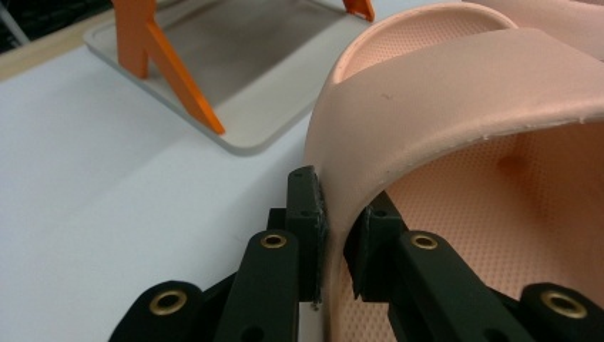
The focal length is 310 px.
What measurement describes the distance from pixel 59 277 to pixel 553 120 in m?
0.254

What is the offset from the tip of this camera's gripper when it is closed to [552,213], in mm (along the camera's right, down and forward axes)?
(127, 15, 54)

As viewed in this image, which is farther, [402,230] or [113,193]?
[113,193]

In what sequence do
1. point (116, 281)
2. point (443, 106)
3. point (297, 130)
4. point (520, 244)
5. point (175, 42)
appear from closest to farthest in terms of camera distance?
point (443, 106) < point (520, 244) < point (116, 281) < point (297, 130) < point (175, 42)

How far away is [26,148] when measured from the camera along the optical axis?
0.823 ft

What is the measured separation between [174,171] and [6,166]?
0.131 m

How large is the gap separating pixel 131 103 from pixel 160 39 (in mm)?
99

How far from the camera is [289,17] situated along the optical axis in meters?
0.369

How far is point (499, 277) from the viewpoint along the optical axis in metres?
0.163

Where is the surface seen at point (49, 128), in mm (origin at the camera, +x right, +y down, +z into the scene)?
(-218, -37, 265)

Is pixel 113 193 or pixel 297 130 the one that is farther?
pixel 297 130

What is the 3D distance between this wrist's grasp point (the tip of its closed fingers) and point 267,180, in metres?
0.132

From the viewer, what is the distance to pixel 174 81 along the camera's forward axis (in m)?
0.238

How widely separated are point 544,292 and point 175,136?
26.3cm

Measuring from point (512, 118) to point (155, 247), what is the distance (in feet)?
0.686

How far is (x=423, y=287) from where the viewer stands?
58 mm

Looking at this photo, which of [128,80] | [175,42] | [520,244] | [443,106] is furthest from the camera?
[175,42]

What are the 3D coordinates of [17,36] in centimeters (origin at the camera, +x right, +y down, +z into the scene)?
(-125.4, -59.6, 135.9)

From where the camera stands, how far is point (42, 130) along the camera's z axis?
26.4cm

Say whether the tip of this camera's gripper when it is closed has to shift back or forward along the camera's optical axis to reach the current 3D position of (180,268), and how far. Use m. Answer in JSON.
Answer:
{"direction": "forward", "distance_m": 0.084}

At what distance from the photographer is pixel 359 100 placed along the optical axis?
0.095m

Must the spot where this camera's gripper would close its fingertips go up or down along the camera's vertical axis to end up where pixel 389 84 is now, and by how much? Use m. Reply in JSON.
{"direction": "up", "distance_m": 0.033}

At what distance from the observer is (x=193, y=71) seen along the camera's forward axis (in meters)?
0.302

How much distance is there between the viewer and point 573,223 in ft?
0.525

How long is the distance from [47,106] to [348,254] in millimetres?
323

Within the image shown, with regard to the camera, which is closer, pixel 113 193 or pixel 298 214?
pixel 298 214

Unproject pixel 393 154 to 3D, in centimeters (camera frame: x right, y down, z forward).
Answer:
(2.2, -0.4, 7.4)
